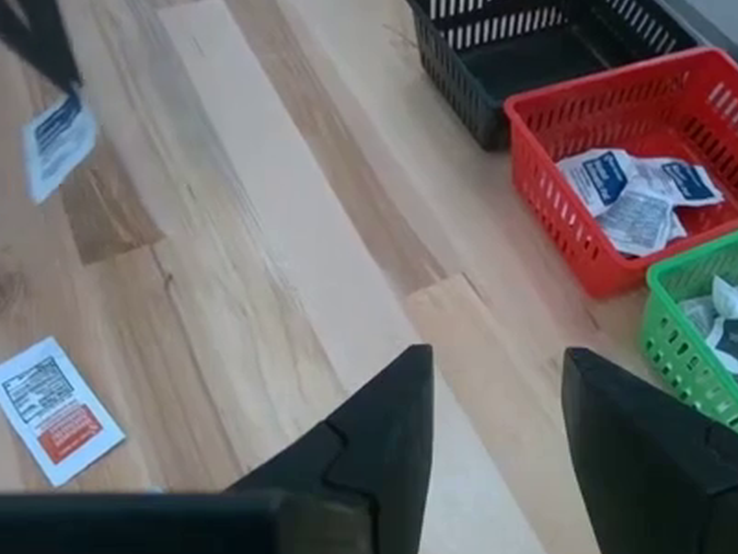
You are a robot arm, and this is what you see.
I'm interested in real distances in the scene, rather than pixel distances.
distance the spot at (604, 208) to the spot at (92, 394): 265 millimeters
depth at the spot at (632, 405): 76 millimeters
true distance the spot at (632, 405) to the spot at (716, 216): 311 millimeters
